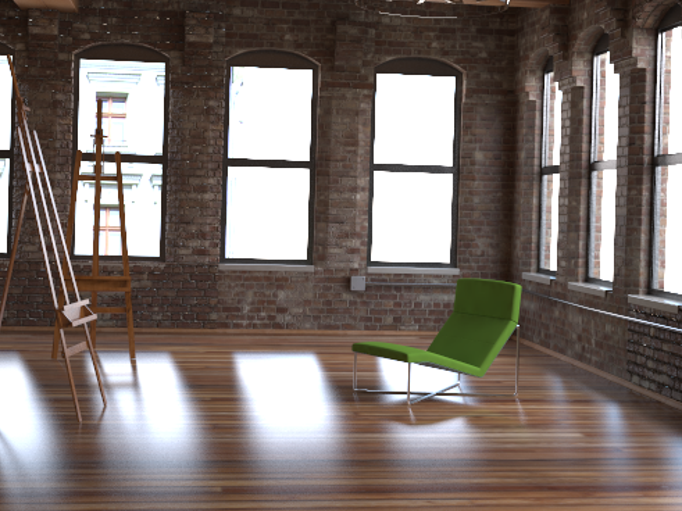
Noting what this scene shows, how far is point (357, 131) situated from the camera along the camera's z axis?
12396mm

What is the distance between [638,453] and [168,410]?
2862 mm

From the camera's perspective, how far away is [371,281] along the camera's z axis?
12477mm

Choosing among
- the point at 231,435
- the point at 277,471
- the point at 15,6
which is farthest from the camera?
the point at 15,6

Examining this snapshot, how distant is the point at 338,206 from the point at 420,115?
1.29 meters

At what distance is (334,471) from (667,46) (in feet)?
15.3

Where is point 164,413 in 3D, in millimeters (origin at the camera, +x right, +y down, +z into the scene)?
(-1067, 954, 7557)

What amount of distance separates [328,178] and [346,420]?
5236 mm

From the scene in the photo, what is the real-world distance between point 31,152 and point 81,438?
181 cm

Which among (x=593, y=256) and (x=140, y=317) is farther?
(x=140, y=317)

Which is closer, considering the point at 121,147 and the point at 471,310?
the point at 471,310

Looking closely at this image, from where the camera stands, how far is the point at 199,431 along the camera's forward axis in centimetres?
699

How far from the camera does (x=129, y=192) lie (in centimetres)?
1229

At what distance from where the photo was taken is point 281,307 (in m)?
12.4

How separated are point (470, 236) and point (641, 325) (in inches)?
151

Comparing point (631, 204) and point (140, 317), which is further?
point (140, 317)

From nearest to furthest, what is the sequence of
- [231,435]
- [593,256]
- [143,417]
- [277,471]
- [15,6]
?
[277,471] → [231,435] → [143,417] → [593,256] → [15,6]

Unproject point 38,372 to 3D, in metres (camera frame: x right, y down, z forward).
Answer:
(-2.22, 0.86, 9.17)

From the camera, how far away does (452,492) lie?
5.62 m

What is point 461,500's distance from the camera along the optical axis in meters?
5.46

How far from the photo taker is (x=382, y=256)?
41.5 feet

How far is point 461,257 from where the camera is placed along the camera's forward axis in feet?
41.5

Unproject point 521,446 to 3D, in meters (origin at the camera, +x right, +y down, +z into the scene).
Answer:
(0.99, 1.04, 6.74)
